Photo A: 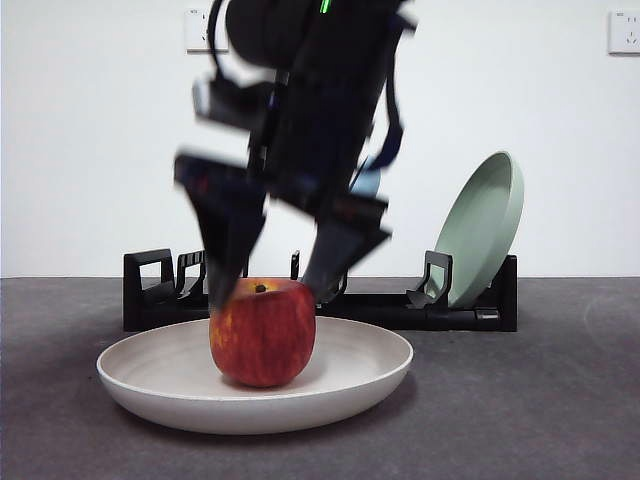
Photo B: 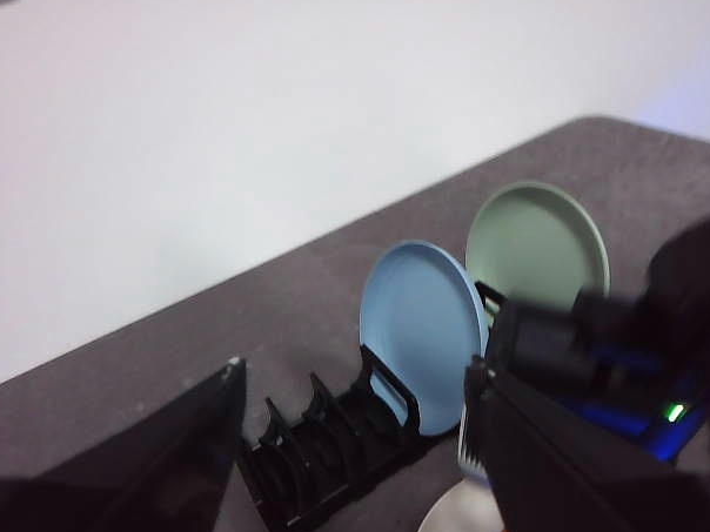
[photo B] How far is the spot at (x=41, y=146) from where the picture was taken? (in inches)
26.6 inches
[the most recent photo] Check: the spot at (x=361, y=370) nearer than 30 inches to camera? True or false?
True
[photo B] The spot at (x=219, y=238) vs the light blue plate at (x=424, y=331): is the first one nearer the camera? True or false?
False
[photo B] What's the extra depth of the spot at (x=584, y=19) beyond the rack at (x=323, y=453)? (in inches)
16.2 inches
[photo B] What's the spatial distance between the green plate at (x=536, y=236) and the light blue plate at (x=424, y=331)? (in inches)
6.6 inches
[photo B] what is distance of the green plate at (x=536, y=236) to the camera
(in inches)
23.5 inches
